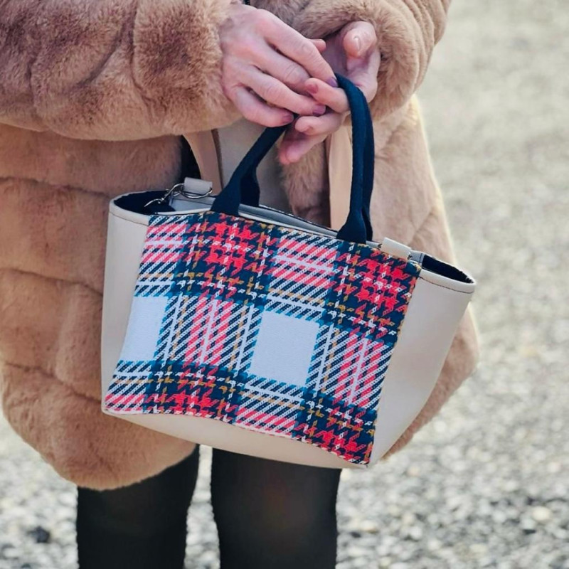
Q1. How about the handbag at <272, 319>, does it exceed 20 in across? Yes or no?
A1. no

Q2. I'd like the distance from the camera to the handbag at <272, 319>. Tell me briefly.
A2. It's roughly 45.0 in from the lens.

